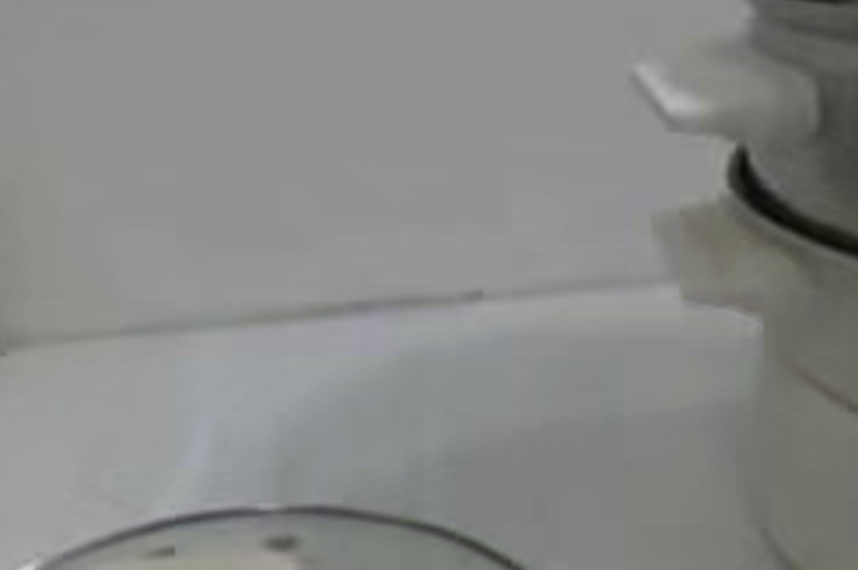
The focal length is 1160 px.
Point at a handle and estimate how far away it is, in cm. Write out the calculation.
Location: (726, 92)
Endpoints: (642, 92), (814, 92)
Span in the image = 814 - 642 = 172 px
Real span ≈ 5.5 cm
Distance = focal length · real span / span in the image = 1160 · 5.5 / 172 = 37.1 cm
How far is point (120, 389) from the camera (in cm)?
69.5
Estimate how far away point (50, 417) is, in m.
0.67
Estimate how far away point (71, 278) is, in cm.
76.9
